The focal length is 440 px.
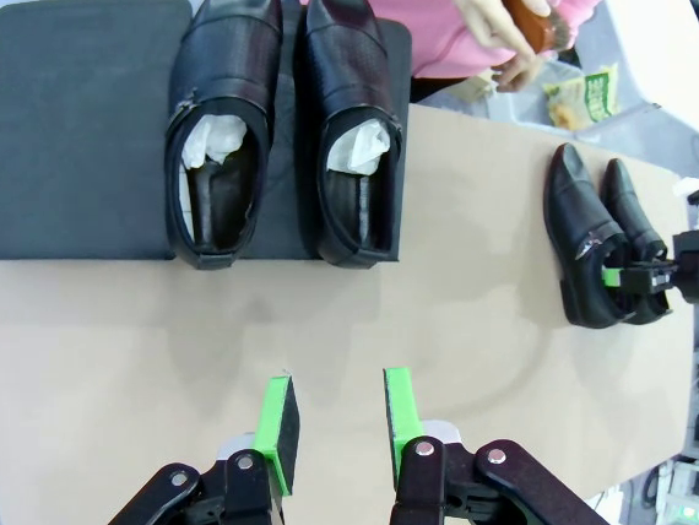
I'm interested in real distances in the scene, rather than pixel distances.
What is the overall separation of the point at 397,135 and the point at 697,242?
1.246 feet

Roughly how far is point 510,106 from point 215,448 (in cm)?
167.2

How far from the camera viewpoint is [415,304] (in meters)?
0.53

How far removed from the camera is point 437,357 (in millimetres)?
529

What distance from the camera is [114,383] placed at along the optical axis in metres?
0.41

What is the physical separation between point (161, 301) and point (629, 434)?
77.8 cm

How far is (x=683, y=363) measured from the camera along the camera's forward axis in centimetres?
71.9

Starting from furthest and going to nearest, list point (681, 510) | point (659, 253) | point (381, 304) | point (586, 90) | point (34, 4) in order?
point (681, 510), point (586, 90), point (659, 253), point (381, 304), point (34, 4)

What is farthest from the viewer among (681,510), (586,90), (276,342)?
(681,510)

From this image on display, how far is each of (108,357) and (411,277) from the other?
35.3 cm

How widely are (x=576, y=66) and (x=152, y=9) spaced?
2.15m

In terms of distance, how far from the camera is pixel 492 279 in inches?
22.27

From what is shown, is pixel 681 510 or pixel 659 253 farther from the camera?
pixel 681 510

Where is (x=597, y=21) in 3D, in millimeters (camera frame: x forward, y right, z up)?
(2056, 1459, 1419)

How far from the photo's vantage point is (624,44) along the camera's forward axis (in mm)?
763

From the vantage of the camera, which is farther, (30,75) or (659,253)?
(659,253)

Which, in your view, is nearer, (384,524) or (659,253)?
(384,524)

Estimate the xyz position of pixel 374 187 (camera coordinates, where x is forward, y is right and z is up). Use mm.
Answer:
(386, 22, 66)

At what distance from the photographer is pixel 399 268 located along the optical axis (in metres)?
0.52

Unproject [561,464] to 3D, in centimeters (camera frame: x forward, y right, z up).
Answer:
(58.5, 32.9, -30.7)

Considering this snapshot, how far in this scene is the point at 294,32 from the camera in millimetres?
382

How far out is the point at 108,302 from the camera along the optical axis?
0.41 meters

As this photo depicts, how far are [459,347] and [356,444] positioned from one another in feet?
0.57
